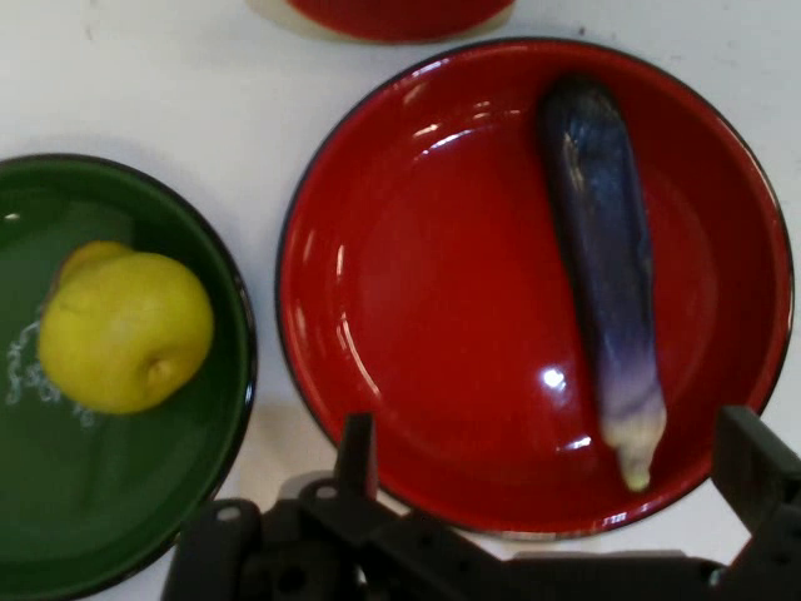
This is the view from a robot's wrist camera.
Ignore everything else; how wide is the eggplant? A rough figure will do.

4 centimetres

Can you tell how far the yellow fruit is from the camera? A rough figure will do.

35 centimetres

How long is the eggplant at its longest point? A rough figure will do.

19 centimetres

